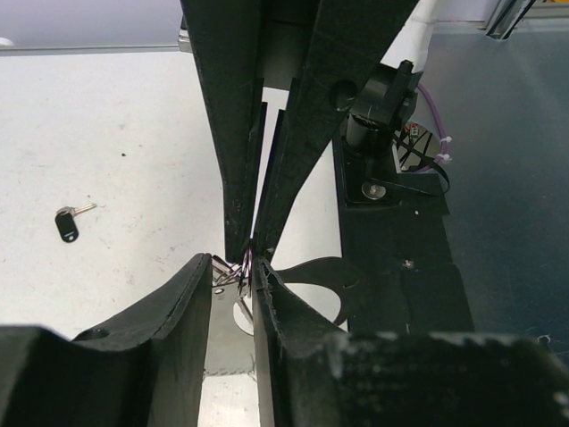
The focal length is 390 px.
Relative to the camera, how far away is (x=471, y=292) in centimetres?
45.6

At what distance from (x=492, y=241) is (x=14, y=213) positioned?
2.033 ft

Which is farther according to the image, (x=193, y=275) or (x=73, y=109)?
(x=73, y=109)

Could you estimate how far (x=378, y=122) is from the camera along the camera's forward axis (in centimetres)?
45.5

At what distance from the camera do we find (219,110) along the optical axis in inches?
4.61

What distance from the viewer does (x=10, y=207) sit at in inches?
19.50

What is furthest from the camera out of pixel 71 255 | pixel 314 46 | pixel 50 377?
pixel 71 255

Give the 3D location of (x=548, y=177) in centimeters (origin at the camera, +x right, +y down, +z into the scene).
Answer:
(34.7, -4.8, 54.8)

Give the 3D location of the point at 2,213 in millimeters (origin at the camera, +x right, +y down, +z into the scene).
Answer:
(-388, -1, 490)

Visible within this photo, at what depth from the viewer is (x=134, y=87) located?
0.626 meters

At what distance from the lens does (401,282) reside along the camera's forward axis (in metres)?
0.457

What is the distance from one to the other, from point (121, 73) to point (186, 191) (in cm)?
28.7

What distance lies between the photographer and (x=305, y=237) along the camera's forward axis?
488 mm

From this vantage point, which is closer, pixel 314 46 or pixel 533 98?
pixel 314 46

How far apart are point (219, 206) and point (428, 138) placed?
0.314 meters

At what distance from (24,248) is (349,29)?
1.691 feet

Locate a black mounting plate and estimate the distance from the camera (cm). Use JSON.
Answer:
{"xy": [395, 267], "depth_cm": 46.7}

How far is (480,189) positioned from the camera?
1.747ft
